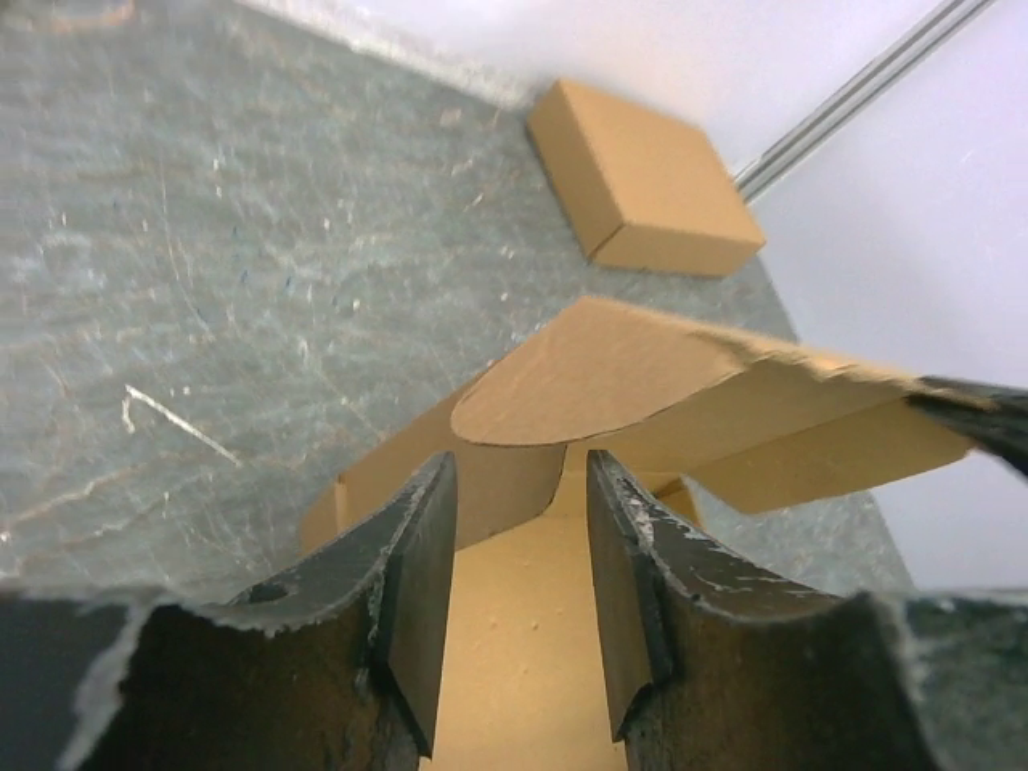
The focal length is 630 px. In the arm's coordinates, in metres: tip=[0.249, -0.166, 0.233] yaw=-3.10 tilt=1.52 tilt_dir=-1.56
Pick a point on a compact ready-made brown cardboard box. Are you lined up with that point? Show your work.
Compact ready-made brown cardboard box: at (776, 429)
Where the gripper would land if lowered vertically: (513, 465)
Gap right in the image: about 0.208 m
Gap up in the image: about 0.108 m
Image right, in the arm's axes = (cos(yaw), sin(yaw)) = (cos(-3.10), sin(-3.10)) = (-0.999, -0.042)
Image up, in the arm's axes = (-sin(yaw), cos(yaw)) = (0.042, -0.999)
Move = gap right * image right + gap up * image up = 0.208 * (-0.999, -0.042) + 0.108 * (0.042, -0.999) = (-0.203, -0.117) m
Goal = tip + move = (0.249, -0.166) + (-0.203, -0.117) = (0.046, -0.283) m
Length of the move = sqrt((-0.203)^2 + (-0.117)^2) = 0.234 m
Lined up (within 0.02 m)? 0.234 >= 0.02, so no
